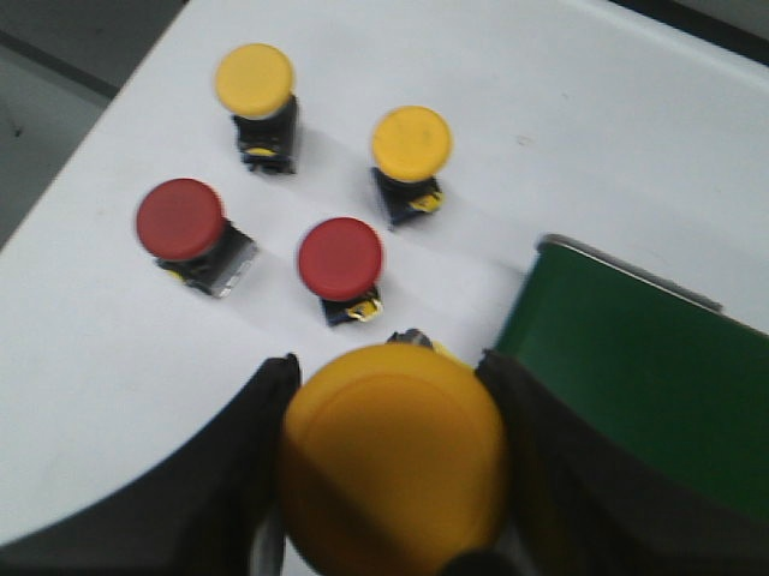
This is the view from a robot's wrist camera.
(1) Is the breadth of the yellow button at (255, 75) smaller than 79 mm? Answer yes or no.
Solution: Yes.
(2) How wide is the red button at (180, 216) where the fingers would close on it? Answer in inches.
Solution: Something like 1.5 in.
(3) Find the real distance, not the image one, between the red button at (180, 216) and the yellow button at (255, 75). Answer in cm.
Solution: Somewhere around 7.7 cm.
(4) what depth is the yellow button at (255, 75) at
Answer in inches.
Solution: It's 10.9 in away.
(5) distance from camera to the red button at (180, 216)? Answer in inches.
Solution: The camera is 10.1 in from the red button at (180, 216).
